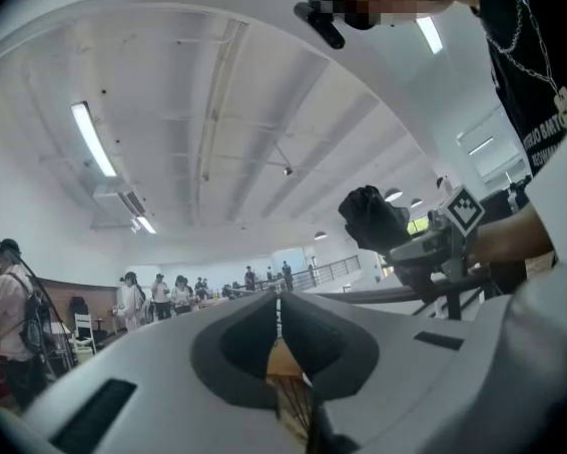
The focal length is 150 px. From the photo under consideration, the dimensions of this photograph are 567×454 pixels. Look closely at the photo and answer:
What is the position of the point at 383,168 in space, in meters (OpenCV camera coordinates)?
(3.054, -1.733, 3.994)

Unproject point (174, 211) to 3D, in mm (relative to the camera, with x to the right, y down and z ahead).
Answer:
(-2991, -392, 3594)

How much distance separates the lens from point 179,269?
14.263ft

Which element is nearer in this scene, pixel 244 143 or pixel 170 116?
pixel 170 116

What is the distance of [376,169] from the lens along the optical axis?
157.78 inches

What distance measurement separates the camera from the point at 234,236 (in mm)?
5098

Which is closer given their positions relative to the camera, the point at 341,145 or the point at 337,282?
the point at 341,145

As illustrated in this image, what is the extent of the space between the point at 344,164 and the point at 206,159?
330.4cm

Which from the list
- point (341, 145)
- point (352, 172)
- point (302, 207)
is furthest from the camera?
point (302, 207)

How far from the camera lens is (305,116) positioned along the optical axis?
85.47 inches

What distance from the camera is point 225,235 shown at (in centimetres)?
498.0

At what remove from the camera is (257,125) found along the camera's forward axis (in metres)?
2.077

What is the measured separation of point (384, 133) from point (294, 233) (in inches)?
174.93

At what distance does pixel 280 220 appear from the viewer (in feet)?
19.559

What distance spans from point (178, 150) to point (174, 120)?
0.578 metres

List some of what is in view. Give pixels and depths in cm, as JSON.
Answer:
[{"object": "umbrella", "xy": [374, 218], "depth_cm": 26.2}]

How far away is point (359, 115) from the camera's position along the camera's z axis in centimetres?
224.5

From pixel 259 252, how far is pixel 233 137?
392.5 centimetres
